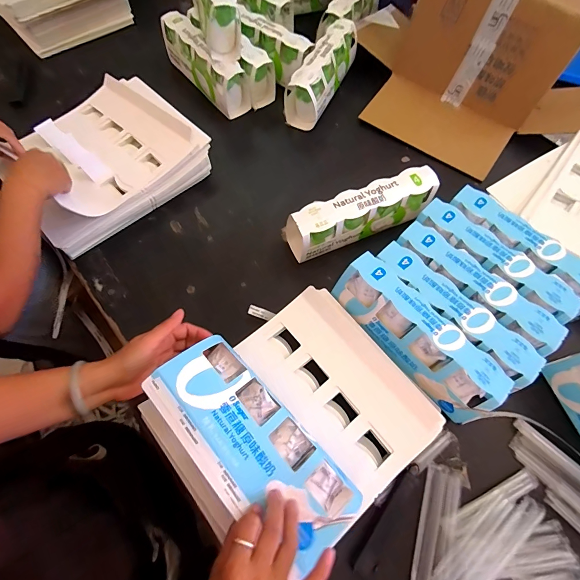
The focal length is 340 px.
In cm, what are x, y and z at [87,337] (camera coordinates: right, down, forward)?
(-40.7, 9.5, 67.4)

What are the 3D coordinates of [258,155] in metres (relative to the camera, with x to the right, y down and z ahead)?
(-0.071, -0.305, 0.764)

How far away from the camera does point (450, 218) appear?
0.559 meters

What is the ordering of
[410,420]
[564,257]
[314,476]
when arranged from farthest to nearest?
[564,257]
[410,420]
[314,476]

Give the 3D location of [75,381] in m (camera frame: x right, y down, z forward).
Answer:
(-0.238, 0.101, 0.373)

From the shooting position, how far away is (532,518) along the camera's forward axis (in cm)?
45.2

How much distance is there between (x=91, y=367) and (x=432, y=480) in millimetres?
471

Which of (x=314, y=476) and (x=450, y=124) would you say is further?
(x=450, y=124)

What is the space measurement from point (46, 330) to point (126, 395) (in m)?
0.340

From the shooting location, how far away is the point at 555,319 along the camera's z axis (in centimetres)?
48.9

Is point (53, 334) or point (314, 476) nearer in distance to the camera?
point (314, 476)

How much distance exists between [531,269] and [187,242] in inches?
22.84

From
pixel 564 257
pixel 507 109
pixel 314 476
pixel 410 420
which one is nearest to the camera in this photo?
pixel 314 476

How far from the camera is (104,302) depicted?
0.576 metres

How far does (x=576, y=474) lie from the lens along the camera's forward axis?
1.584 ft

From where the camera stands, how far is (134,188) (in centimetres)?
60.7

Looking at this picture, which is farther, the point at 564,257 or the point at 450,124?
the point at 450,124

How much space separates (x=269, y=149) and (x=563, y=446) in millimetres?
765

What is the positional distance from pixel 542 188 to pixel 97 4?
1092 mm

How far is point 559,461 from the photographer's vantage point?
48.8cm

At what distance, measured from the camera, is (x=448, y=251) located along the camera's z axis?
531 mm

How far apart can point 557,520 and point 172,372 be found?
0.555 meters

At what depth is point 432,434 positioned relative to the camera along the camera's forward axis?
457 millimetres
